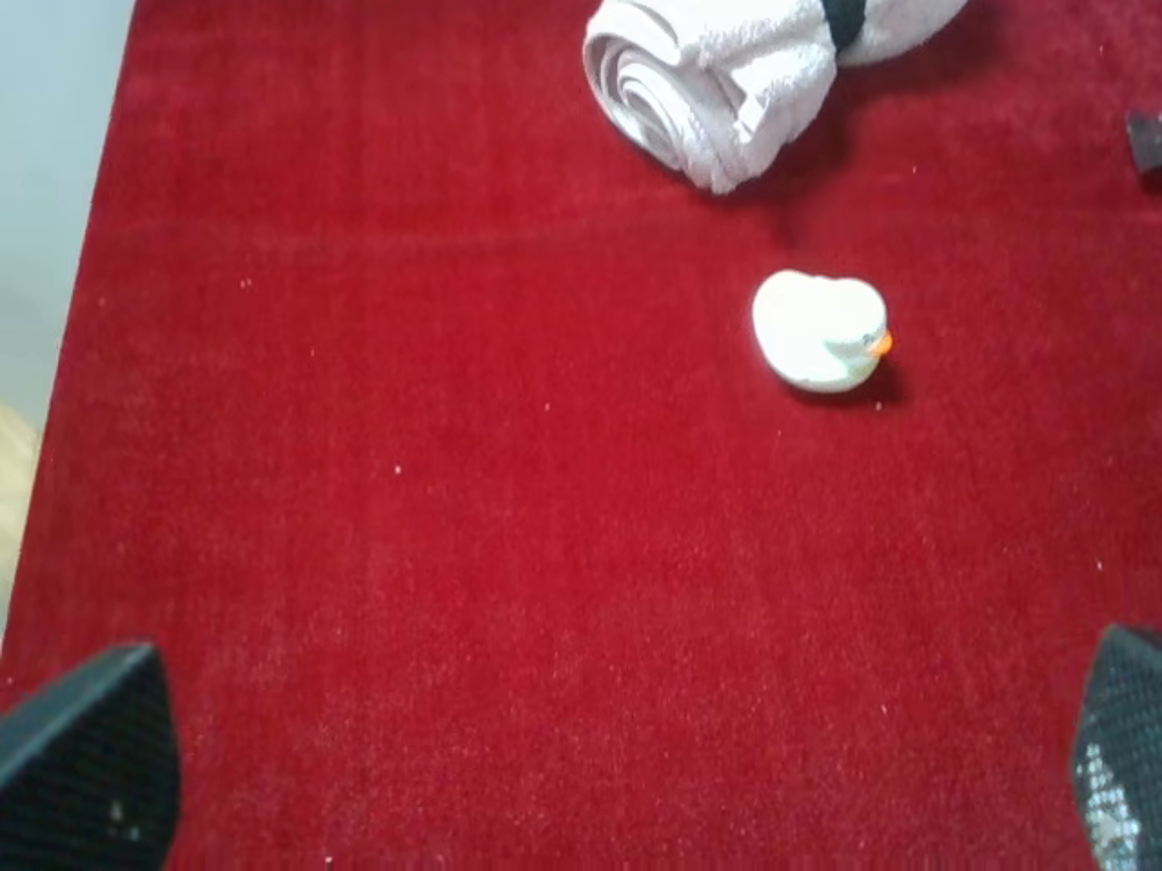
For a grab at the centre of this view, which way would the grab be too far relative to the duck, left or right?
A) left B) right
A
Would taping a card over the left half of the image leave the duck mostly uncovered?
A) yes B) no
A
